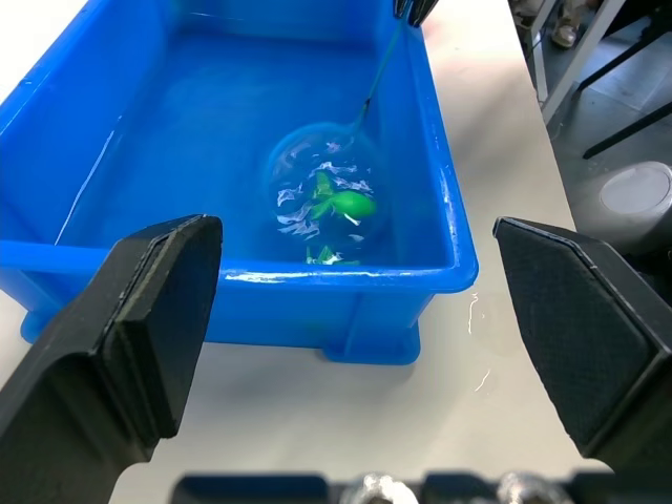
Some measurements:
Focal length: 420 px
[request] Looking at this photo, is the point at (310,351) or the point at (528,273) farther from where the picture was taken?
[reply] point at (310,351)
[request] What's the z-distance of the point at (534,323) from the camera? Answer in inches.
[reply] 3.2
[request] Checking: how far is the point at (158,378) from my camera right now? Answer in inches.
[reply] 2.4
[request] What's the distance to the point at (301,427) from the camera position? Answer in inches.
[reply] 7.5
